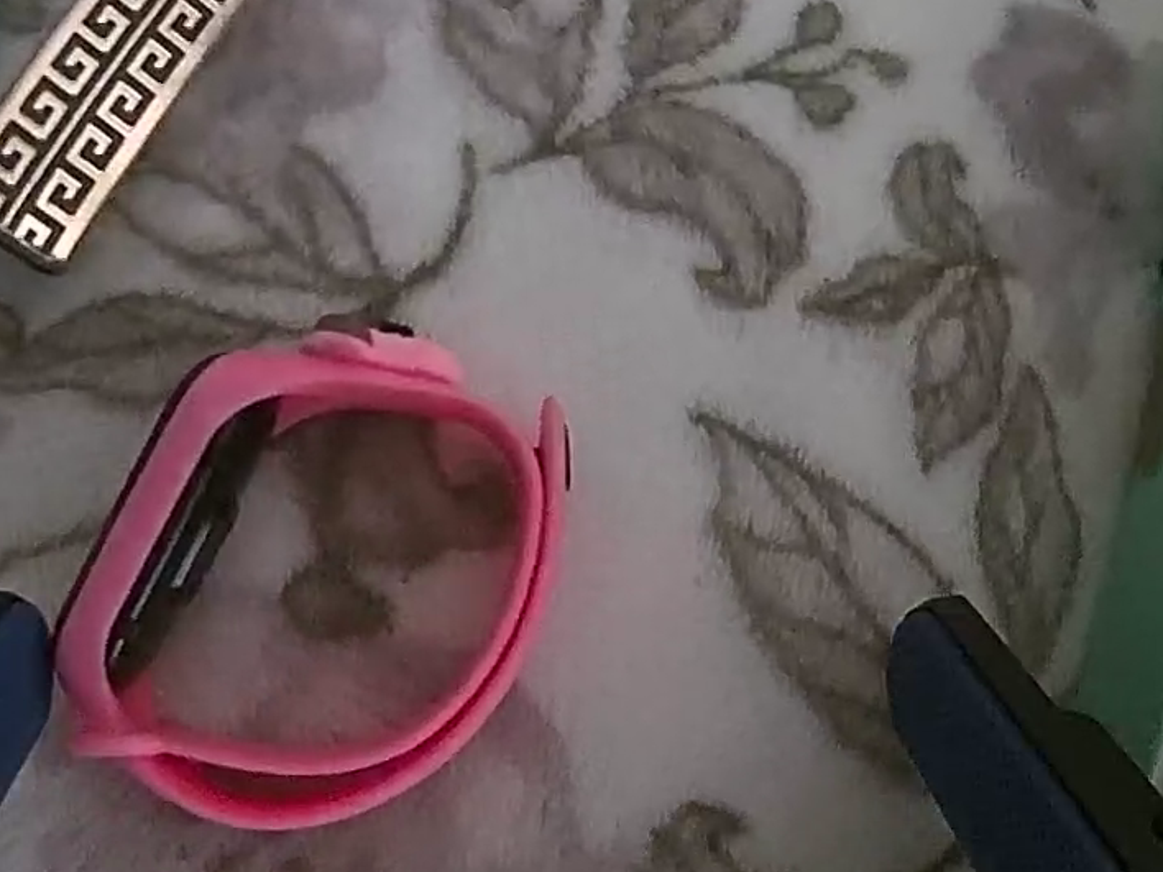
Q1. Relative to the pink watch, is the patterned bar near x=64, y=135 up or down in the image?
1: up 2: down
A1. 1: up

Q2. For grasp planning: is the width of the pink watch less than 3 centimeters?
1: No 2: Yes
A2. 1: No

